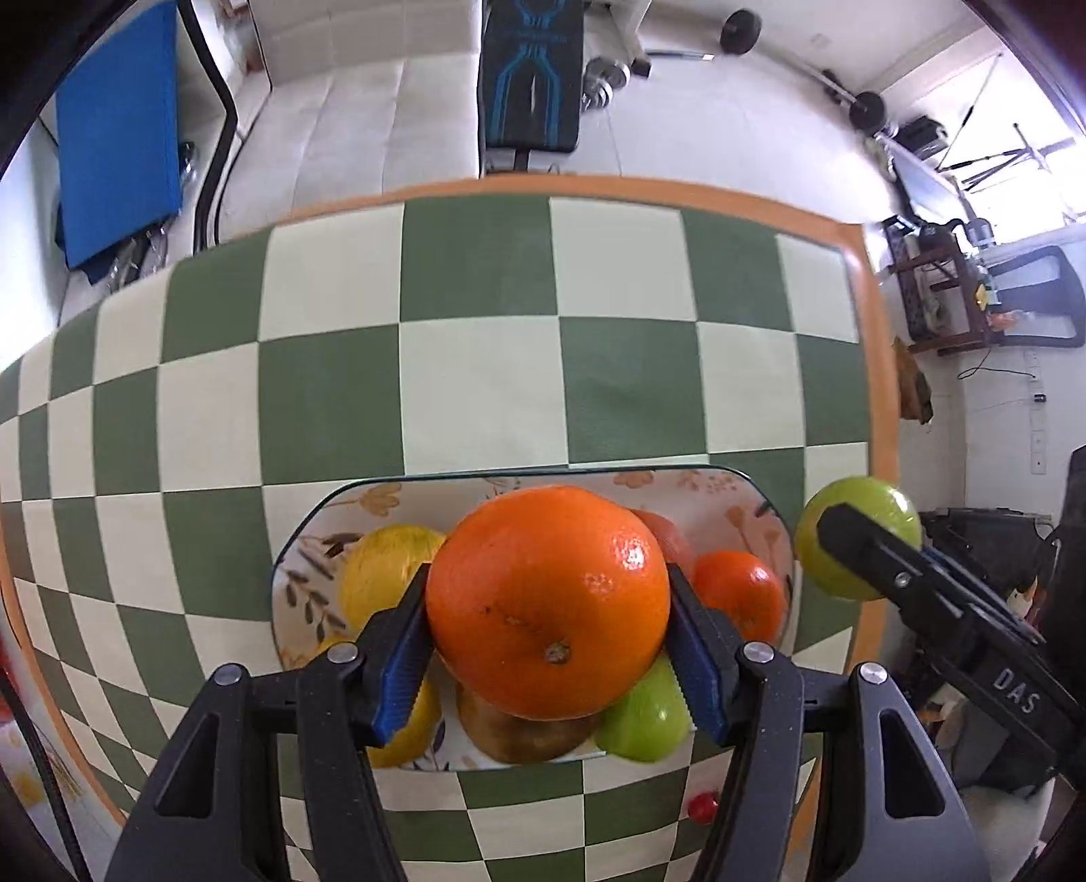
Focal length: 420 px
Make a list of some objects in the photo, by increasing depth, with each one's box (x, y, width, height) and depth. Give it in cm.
1. yellow fruit: [339, 524, 106, 109], 13.5 cm
2. yellow fruit: [367, 678, 74, 90], 13.5 cm
3. brown fruit: [457, 685, 141, 80], 13.7 cm
4. floral serving plate: [272, 466, 521, 305], 19.9 cm

